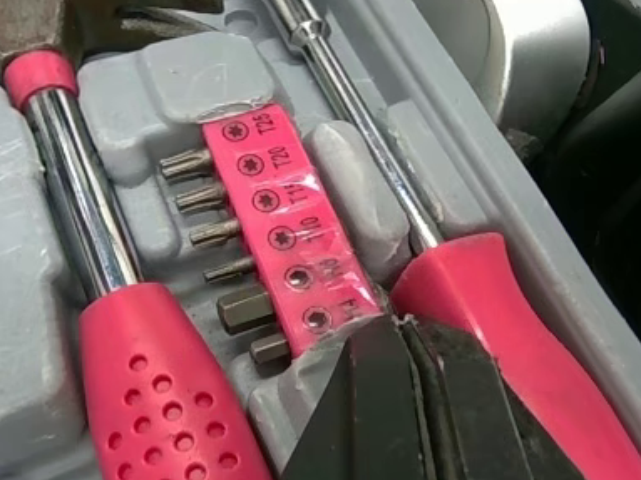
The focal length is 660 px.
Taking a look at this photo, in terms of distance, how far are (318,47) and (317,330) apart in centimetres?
6.3

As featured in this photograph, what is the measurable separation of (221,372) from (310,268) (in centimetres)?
2.1

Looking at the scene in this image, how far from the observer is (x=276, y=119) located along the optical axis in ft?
0.389

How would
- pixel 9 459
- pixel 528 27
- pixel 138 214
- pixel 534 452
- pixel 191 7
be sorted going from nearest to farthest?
pixel 534 452
pixel 9 459
pixel 138 214
pixel 191 7
pixel 528 27

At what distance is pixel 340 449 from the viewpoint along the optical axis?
68 mm

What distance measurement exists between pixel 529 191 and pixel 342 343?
45 millimetres

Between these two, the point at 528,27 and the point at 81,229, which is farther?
the point at 528,27

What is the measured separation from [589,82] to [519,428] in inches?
7.96

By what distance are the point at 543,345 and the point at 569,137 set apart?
146 mm

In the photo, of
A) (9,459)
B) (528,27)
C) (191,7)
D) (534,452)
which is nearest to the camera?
(534,452)

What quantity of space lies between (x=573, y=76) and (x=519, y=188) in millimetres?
142

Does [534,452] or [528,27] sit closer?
[534,452]

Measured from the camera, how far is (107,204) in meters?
0.109

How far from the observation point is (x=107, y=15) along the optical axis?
0.432ft

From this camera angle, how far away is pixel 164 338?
98 millimetres

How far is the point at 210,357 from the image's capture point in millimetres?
100

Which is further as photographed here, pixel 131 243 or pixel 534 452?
pixel 131 243

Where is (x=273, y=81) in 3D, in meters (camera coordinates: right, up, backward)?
(-0.008, 0.029, -0.123)

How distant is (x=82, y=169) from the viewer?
4.36 inches

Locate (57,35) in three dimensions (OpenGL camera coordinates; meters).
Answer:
(-0.047, 0.037, -0.122)

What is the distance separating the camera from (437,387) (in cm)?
7.2

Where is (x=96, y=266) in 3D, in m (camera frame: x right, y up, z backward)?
(-0.035, -0.004, -0.104)

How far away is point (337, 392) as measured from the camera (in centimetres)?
7.9
